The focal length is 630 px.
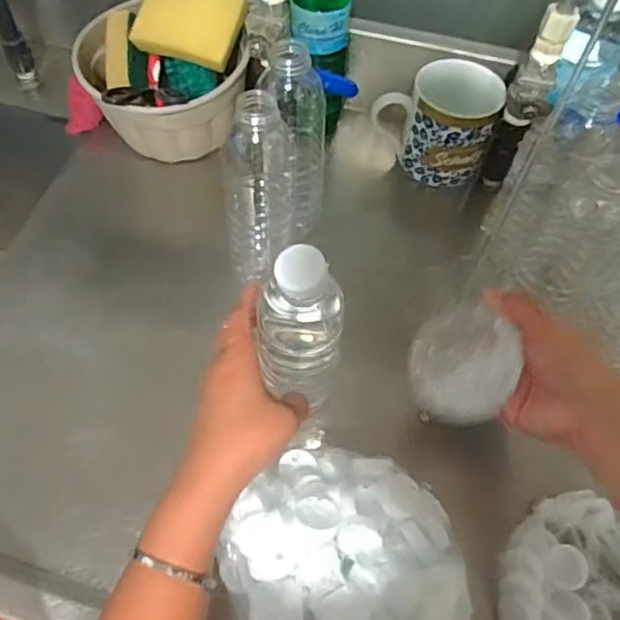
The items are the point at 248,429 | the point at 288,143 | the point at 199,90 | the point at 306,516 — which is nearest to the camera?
the point at 248,429

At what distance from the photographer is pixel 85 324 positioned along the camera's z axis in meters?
0.582

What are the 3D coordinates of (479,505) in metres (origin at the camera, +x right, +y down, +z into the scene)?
(0.146, 0.169, 0.554)

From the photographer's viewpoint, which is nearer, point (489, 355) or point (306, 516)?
point (489, 355)

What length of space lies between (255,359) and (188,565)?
0.132 metres

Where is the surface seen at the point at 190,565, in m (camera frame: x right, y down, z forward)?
(-0.067, 0.142, 0.349)

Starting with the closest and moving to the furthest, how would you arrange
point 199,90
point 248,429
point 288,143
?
1. point 248,429
2. point 288,143
3. point 199,90

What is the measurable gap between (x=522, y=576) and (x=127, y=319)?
16.04 inches

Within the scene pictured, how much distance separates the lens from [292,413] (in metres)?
0.403

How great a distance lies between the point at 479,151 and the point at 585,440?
0.339m

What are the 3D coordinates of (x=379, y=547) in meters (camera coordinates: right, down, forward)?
(0.047, 0.163, 0.438)

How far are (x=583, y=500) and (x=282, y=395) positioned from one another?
0.891 ft

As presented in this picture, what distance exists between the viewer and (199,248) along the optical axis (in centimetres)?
71.3

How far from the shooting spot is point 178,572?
34.9cm

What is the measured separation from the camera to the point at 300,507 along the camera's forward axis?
0.448 metres

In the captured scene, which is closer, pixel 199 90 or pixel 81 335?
pixel 81 335

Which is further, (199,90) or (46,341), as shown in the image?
(199,90)

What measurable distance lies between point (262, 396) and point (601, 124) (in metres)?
0.329

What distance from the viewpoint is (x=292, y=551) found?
1.389ft

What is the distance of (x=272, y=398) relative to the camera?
0.403 meters

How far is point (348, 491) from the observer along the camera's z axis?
45.6 centimetres

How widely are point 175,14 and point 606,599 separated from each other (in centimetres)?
63.8

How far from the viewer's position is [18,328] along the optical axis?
0.544 metres
